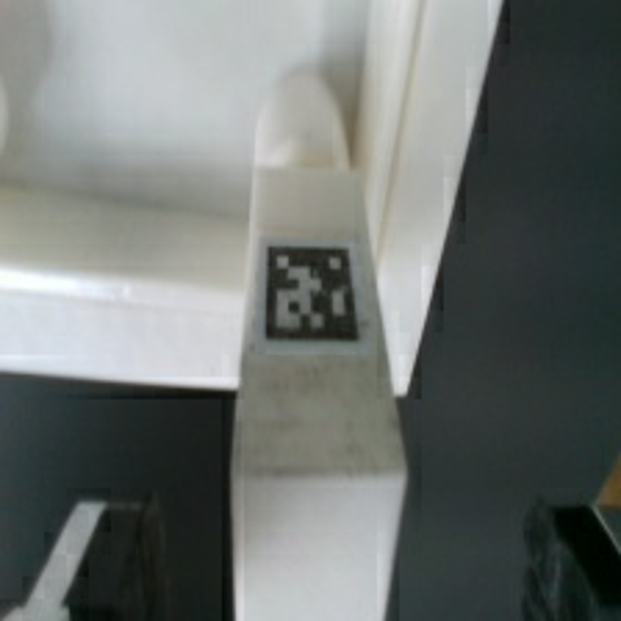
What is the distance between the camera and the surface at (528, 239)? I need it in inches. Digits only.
7.4
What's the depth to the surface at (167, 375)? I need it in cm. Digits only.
16.2
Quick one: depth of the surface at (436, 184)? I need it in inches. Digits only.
5.5
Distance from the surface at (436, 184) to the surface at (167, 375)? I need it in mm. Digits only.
102
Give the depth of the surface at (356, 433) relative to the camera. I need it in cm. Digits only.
8.2
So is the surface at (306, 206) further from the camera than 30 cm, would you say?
no
